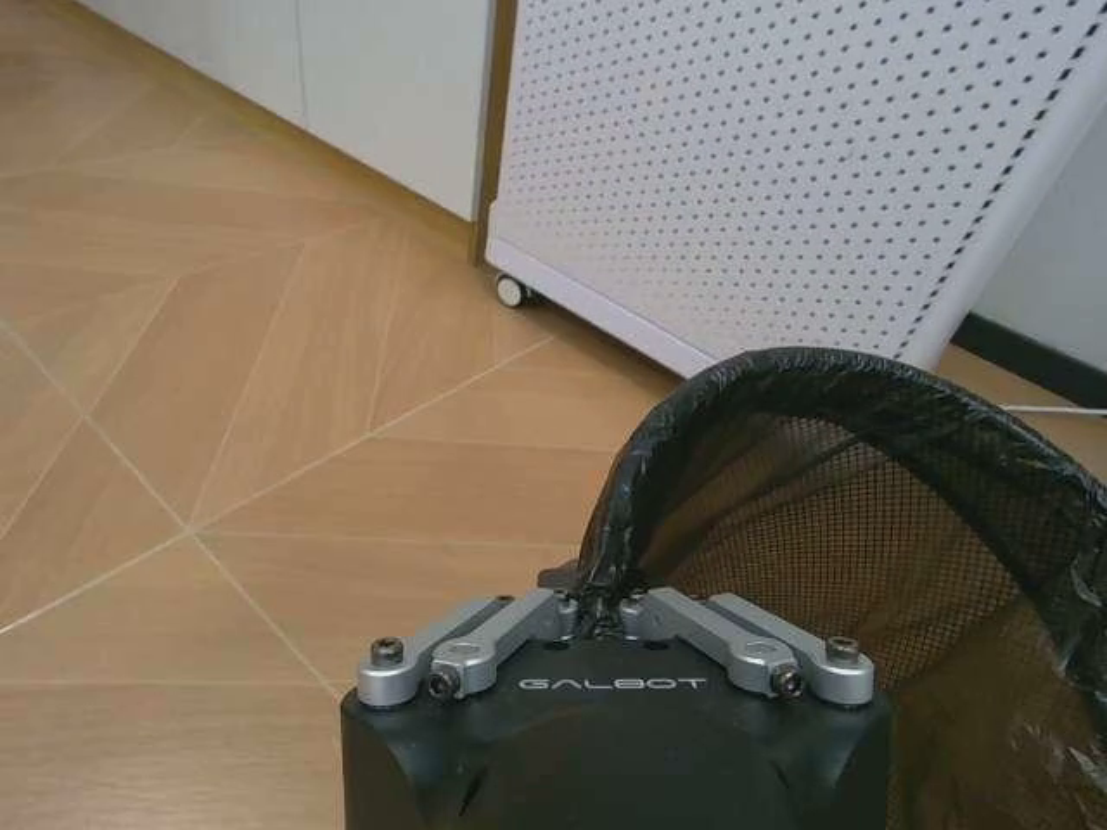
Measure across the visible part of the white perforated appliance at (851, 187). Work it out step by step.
Real size ≈ 58.7 cm
Edge pixels: (500, 187), (1047, 187)
Size in the image = 1047 − 500 = 547 px
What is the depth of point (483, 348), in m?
0.89
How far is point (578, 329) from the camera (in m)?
0.96
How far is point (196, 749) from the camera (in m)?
0.48
